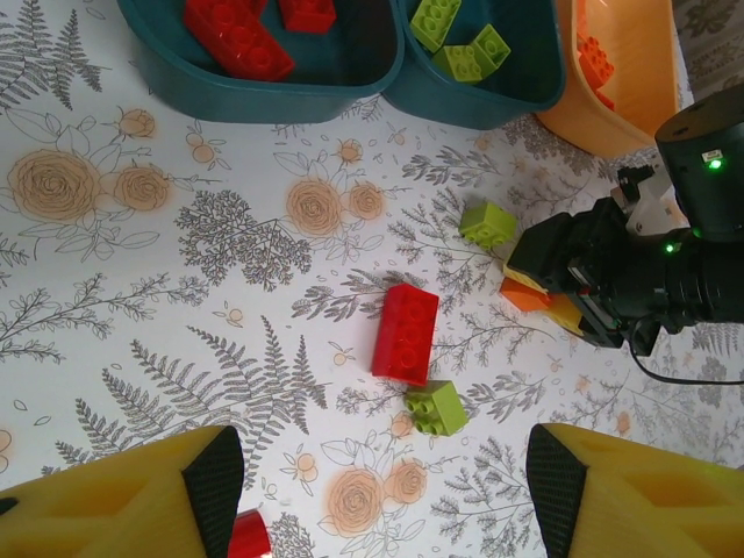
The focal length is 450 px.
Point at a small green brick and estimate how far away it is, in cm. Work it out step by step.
Pixel: (486, 226)
Opposite edges: (465, 213), (509, 239)
Size in pixels = √((509 − 465)² + (239 − 213)²) = 51 px
Actual size ≈ 4.1 cm
Depth = focal length × actual size ÷ size in pixels = 450 × 4.1 ÷ 51 = 36.2 cm
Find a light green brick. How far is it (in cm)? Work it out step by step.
Pixel: (492, 49)
Opposite edges: (475, 37), (499, 67)
Size in pixels = √((499 − 475)² + (67 − 37)²) = 38 px
Actual size ≈ 3.4 cm
Depth = focal length × actual size ÷ size in pixels = 450 × 3.4 ÷ 38 = 40.3 cm
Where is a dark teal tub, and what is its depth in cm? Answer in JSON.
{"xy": [347, 64], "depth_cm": 32.8}
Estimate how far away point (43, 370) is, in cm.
22.2
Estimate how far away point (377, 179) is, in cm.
34.0
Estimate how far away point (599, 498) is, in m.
0.065
